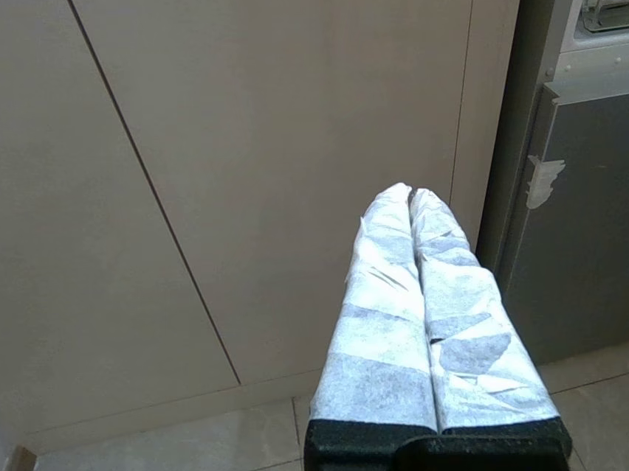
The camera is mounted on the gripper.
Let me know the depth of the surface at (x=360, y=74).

Around 617 millimeters.

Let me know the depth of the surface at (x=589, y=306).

Around 1004 millimeters.

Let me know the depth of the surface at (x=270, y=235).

Around 795 millimeters.

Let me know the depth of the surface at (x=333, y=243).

Around 838 millimeters.

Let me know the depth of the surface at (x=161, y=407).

Around 1133 millimeters.

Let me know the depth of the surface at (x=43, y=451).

Around 1187 millimeters.

